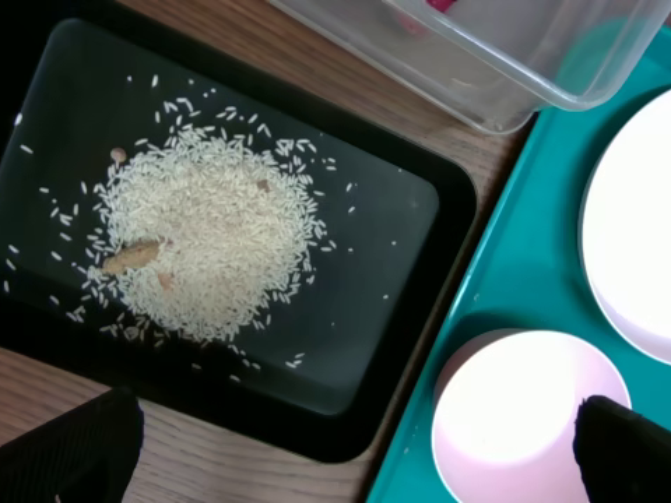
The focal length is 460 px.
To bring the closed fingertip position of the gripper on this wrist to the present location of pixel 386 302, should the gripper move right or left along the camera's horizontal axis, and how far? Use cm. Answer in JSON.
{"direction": "right", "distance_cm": 2.9}

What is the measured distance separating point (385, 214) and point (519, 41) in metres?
0.135

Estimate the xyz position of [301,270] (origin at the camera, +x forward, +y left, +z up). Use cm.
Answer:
(28.4, 2.1, -1.2)

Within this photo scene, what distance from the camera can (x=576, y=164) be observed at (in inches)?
11.16

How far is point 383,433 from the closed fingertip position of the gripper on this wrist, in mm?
224

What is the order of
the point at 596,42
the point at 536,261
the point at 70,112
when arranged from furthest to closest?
the point at 536,261
the point at 70,112
the point at 596,42

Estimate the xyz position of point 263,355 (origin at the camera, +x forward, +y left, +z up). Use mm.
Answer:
(289, 45, -66)

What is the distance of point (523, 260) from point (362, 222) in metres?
0.108

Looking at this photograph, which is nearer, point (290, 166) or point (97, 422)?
point (97, 422)

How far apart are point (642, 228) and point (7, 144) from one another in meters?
0.391

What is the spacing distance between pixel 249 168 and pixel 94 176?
90mm

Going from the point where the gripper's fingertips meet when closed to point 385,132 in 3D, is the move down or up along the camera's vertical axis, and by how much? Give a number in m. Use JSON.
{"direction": "up", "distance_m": 0.097}

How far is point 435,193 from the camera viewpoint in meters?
0.283

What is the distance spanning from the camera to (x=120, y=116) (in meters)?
0.269

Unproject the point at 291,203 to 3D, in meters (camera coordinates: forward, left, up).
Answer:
(0.278, 0.026, 0.029)

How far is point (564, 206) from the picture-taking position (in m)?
0.286

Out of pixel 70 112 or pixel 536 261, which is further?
pixel 536 261

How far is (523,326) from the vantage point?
29.4cm

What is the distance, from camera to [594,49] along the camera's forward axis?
0.224 m

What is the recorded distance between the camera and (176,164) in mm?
272

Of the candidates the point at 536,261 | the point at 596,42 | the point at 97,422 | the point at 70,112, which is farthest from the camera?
the point at 536,261

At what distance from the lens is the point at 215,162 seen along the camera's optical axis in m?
0.273

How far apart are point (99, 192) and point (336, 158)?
0.460ft

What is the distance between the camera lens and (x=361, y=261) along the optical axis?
28.5 cm

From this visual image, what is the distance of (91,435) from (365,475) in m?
0.263

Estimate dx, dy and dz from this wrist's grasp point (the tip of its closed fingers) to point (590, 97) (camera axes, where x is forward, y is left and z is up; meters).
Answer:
(0.084, -0.100, 0.097)
